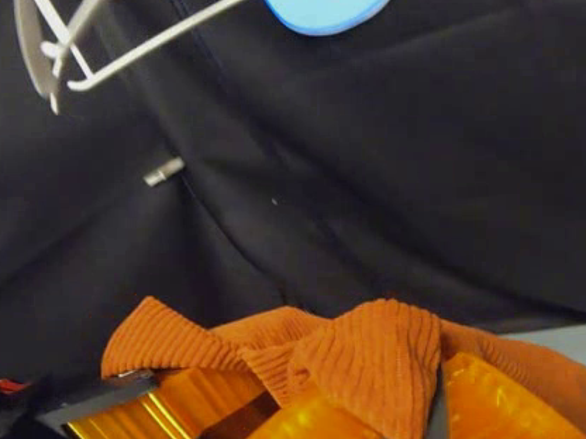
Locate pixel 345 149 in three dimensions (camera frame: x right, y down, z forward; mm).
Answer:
(101, -151, 852)

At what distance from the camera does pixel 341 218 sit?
103.5cm

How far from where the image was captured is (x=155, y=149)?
1120 mm

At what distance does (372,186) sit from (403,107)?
0.21 metres

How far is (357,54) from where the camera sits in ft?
2.29

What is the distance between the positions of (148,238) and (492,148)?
965 mm

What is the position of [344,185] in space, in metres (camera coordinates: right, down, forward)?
(0.109, -0.083, 0.955)

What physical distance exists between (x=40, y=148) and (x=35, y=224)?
9.03 inches

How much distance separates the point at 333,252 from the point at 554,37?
786mm

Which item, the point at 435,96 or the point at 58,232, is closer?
the point at 435,96

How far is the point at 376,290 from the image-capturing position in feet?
3.86

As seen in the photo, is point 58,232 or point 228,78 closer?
point 228,78

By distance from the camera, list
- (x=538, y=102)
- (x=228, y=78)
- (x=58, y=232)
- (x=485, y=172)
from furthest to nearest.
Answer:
(x=58, y=232) > (x=228, y=78) > (x=485, y=172) > (x=538, y=102)

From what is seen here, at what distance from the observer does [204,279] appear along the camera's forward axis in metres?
1.34

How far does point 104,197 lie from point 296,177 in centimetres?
57.6

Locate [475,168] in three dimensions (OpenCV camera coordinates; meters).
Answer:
(0.314, -0.096, 0.727)

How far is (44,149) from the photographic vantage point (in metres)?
1.08

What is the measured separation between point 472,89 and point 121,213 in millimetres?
993

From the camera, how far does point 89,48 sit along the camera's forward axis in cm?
101.7

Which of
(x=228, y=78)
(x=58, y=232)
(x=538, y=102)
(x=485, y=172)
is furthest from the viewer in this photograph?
(x=58, y=232)

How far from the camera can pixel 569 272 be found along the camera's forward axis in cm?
78.3

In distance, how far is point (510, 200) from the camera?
2.407 ft
